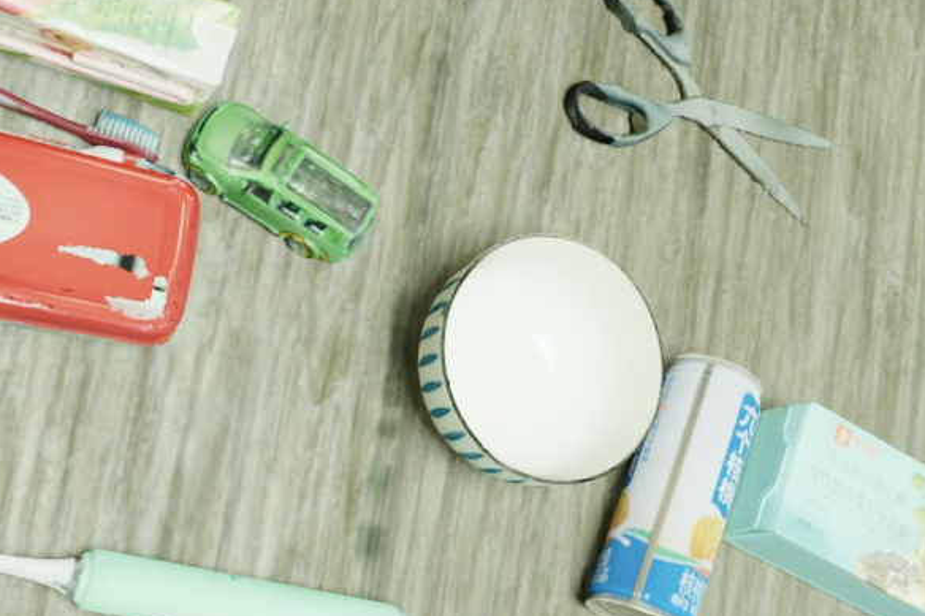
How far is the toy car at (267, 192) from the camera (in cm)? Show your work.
Edge pixels: (193, 125), (363, 238)
Physical span ≈ 9.3 cm
Apparent span = √((363 − 193)² + (238 − 125)²) = 204 px
Focal length ≈ 1450 px
Depth = focal length × physical span / apparent span = 1450 × 9.3 / 204 = 66.1 cm
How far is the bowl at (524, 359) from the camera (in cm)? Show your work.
Edge pixels: (539, 235), (539, 485)
Physical span ≈ 11.7 cm
Apparent span = 485 − 235 = 250 px
Depth = focal length × physical span / apparent span = 1450 × 11.7 / 250 = 67.9 cm
